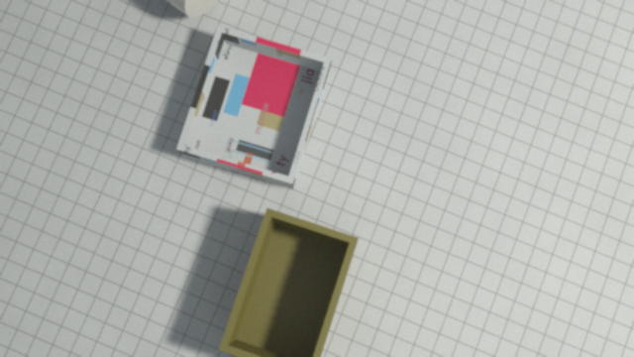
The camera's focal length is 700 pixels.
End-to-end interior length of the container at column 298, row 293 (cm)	7.8cm
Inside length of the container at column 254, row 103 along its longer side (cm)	7.7cm
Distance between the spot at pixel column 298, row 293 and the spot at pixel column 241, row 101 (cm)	13.2cm
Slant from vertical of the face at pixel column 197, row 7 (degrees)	0°
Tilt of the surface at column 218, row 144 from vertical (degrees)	90°
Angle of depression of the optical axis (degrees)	82°
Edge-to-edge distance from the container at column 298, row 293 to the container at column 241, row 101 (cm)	2.1cm
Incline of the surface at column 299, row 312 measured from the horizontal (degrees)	0°
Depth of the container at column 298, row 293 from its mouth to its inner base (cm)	4.2cm
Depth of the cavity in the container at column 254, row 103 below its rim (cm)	2.2cm
